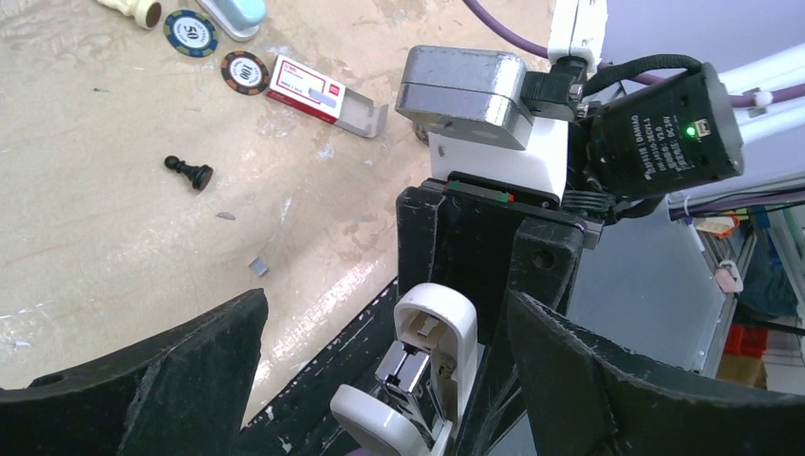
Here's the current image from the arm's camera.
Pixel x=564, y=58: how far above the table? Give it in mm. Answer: 282
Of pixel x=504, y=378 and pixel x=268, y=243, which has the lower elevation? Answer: pixel x=268, y=243
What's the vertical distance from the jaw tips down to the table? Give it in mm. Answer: 222
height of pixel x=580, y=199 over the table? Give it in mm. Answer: 255
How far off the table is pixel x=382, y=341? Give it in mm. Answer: 0
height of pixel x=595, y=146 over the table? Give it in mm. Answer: 241
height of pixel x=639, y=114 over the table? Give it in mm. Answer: 264
